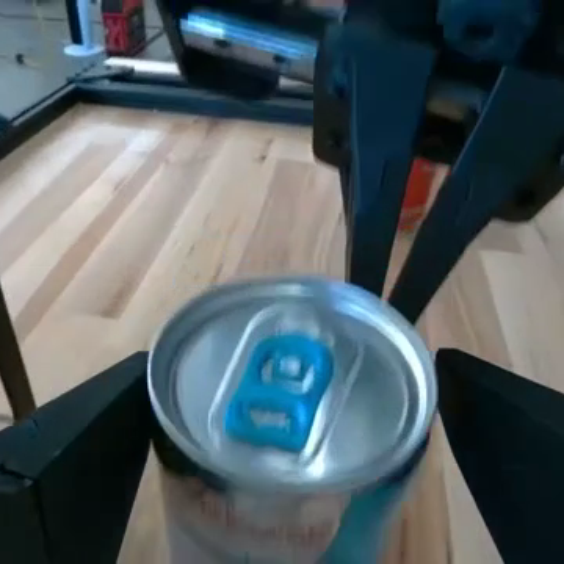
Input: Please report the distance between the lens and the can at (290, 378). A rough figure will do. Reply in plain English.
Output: Approximately 4 inches.
